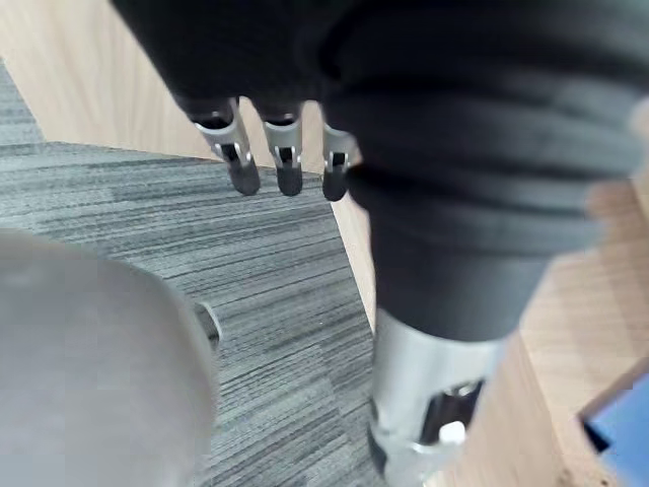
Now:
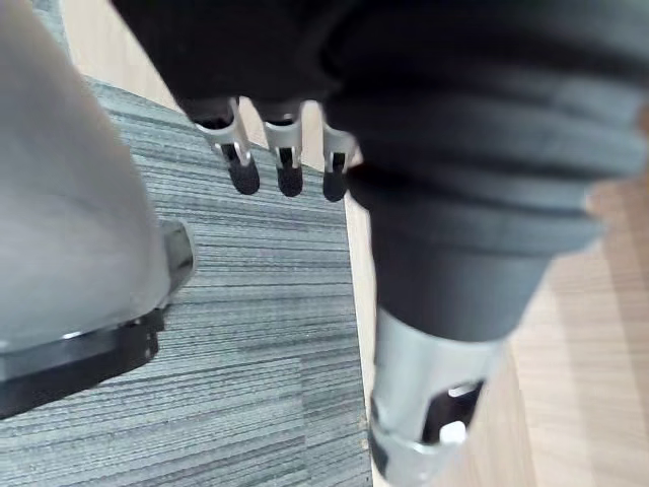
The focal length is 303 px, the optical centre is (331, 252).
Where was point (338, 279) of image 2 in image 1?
[337, 265]
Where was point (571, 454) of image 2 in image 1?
[570, 370]
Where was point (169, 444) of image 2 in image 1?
[227, 444]
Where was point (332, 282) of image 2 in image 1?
[332, 270]
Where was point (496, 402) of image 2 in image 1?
hidden
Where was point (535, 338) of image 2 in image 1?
hidden
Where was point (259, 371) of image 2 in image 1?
[286, 365]
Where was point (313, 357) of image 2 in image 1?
[331, 340]
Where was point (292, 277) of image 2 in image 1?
[295, 275]
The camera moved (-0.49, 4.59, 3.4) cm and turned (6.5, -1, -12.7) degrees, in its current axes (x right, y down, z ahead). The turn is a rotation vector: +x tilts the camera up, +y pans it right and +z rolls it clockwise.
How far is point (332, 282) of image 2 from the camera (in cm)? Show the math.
In image 1: (332, 270)
Lens distortion: small
Without the rotation = (332, 270) rotated by (-6.5, 1, 12.7) degrees = (329, 305)
Shift in y = 305 - 282 = 23 px
Pixels from centre = 305 - 252 = 53 px
Depth = (focal length * move down - pixels from centre * move ahead) / shift = (303 * 4.59 - 53 * 3.4) / 23 = (1390.77 - 180.2) / 23 = 1210.57 / 23 = 52.6 cm
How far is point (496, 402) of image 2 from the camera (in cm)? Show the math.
In image 1: hidden, so can't triangulate
Depth by eye: about 54.8 cm
